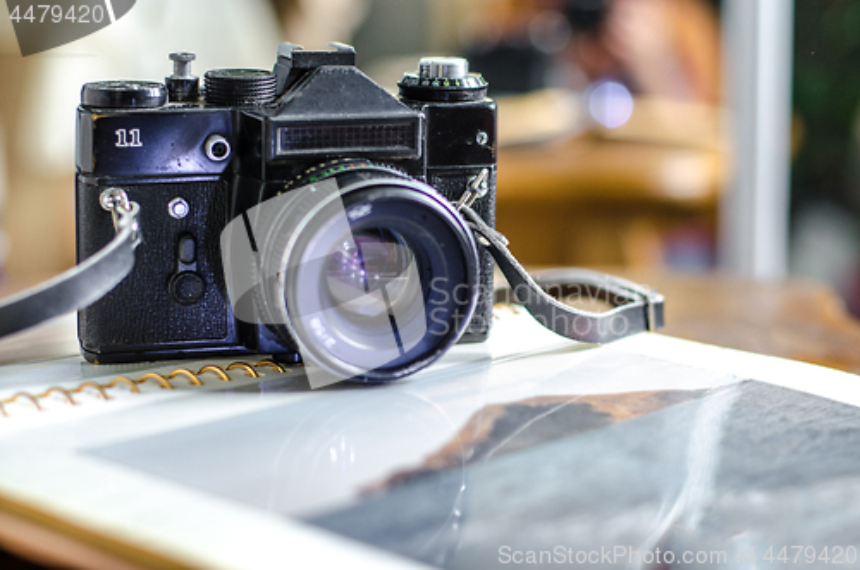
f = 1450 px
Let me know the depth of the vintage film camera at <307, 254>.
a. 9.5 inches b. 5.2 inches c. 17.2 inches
c
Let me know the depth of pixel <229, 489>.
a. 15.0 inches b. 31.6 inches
a
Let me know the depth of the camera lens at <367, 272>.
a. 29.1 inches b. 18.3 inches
b
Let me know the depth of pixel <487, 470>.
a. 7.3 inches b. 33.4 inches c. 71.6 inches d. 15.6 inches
d
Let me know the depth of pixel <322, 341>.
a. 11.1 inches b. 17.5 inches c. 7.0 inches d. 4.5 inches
b
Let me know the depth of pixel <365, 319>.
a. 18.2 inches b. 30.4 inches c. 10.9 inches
a
